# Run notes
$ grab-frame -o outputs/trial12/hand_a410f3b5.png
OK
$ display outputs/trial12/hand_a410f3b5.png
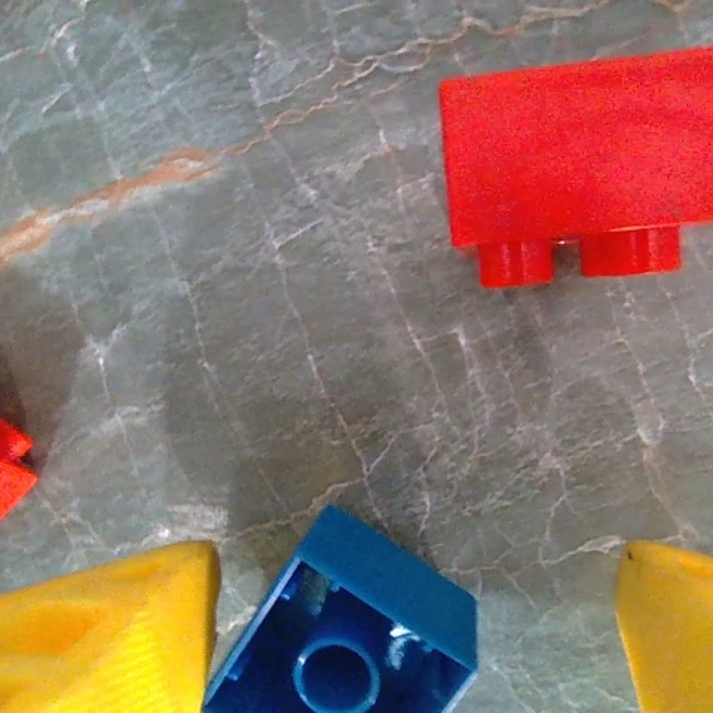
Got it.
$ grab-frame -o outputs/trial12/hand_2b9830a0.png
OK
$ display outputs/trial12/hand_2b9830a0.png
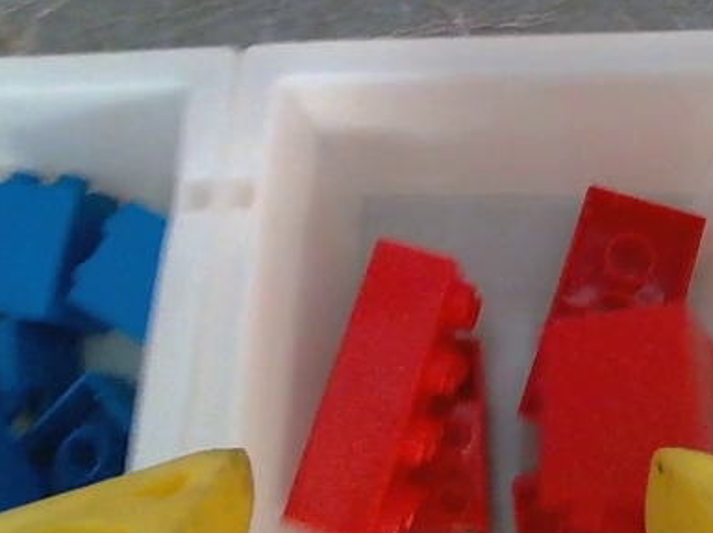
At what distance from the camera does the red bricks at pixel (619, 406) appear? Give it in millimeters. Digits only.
146

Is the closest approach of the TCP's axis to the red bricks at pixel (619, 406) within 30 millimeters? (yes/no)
no

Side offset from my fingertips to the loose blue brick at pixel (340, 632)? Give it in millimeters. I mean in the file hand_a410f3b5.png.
left 12

